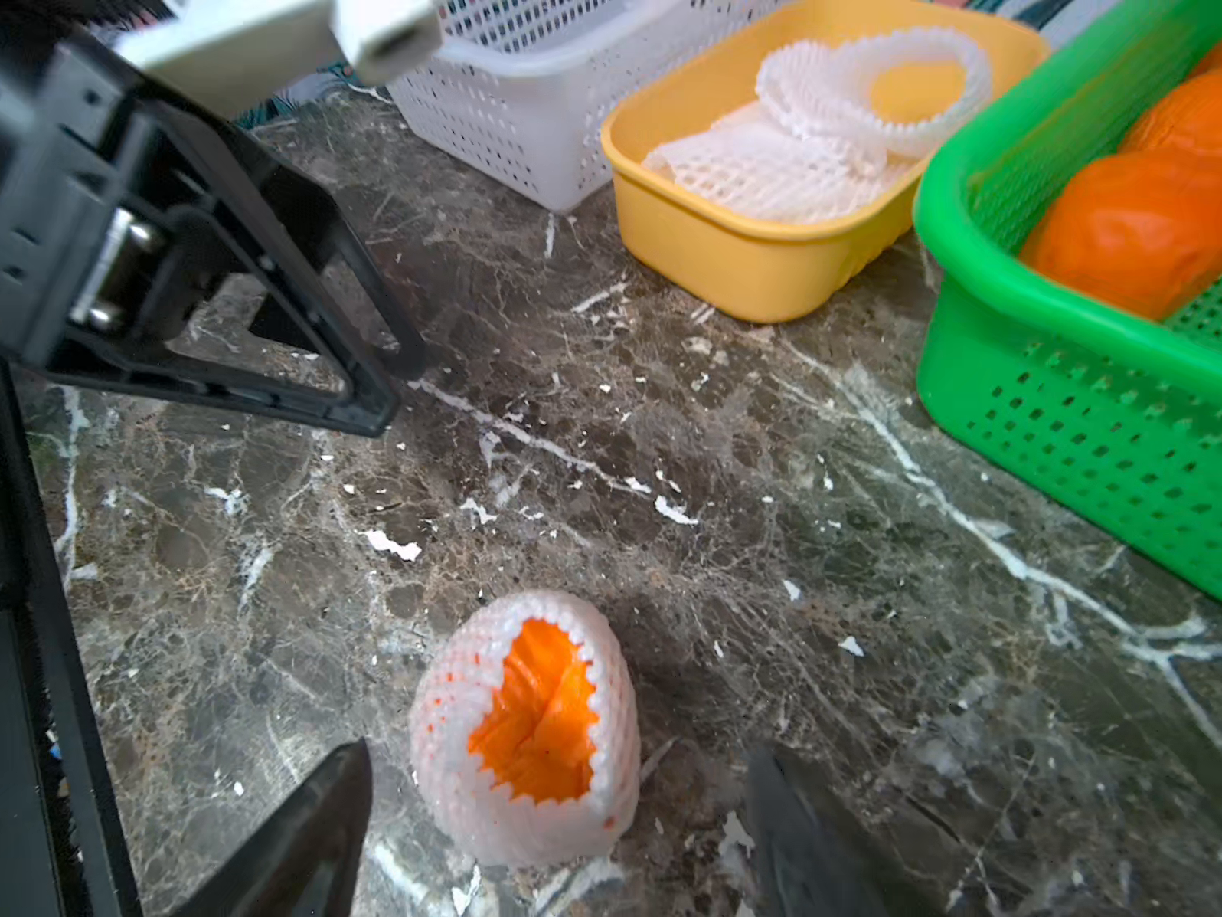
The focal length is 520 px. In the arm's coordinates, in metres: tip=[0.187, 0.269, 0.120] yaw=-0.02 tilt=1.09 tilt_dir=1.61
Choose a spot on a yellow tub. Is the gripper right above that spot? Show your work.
Yellow tub: pixel (768, 270)
Where the gripper would land: (574, 793)
Offset right in the picture ~ 0.097 m
Offset up in the picture ~ 0.212 m
Picture right, in the arm's axes = (cos(yaw), sin(yaw)) = (cos(-0.02), sin(-0.02)) = (1.000, -0.020)
Picture up, in the arm's axes = (-sin(yaw), cos(yaw)) = (0.020, 1.000)
Move = offset right * picture right + offset up * picture up = 0.097 * (1.000, -0.020) + 0.212 * (0.020, 1.000) = (0.101, 0.210) m
Target = tip + move = (0.187, 0.269) + (0.101, 0.210) = (0.288, 0.479) m
Distance to move = sqrt(0.101**2 + 0.210**2) = 0.233 m
Lined up (within 0.02 m)? 0.233 >= 0.02, so no
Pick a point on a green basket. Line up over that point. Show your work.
Green basket: pixel (1140, 416)
Where the gripper would land: (574, 793)
Offset right in the picture ~ 0.183 m
Offset up in the picture ~ 0.098 m
Picture right, in the arm's axes = (cos(yaw), sin(yaw)) = (cos(-0.02), sin(-0.02)) = (1.000, -0.020)
Picture up, in the arm's axes = (-sin(yaw), cos(yaw)) = (0.020, 1.000)
Move = offset right * picture right + offset up * picture up = 0.183 * (1.000, -0.020) + 0.098 * (0.020, 1.000) = (0.185, 0.094) m
Target = tip + move = (0.187, 0.269) + (0.185, 0.094) = (0.372, 0.363) m
Distance to move = sqrt(0.185**2 + 0.094**2) = 0.208 m
Lined up already (within 0.02 m)? 0.208 >= 0.02, so no
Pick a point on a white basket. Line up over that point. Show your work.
White basket: pixel (533, 68)
Where the gripper would land: (574, 793)
Offset right in the picture ~ -0.014 m
Offset up in the picture ~ 0.291 m
Picture right, in the arm's axes = (cos(yaw), sin(yaw)) = (cos(-0.02), sin(-0.02)) = (1.000, -0.020)
Picture up, in the arm's axes = (-sin(yaw), cos(yaw)) = (0.020, 1.000)
Move = offset right * picture right + offset up * picture up = -0.014 * (1.000, -0.020) + 0.291 * (0.020, 1.000) = (-0.008, 0.291) m
Target = tip + move = (0.187, 0.269) + (-0.008, 0.291) = (0.179, 0.560) m
Distance to move = sqrt((-0.008)**2 + 0.291**2) = 0.291 m
Lined up already (within 0.02 m)? 0.291 >= 0.02, so no
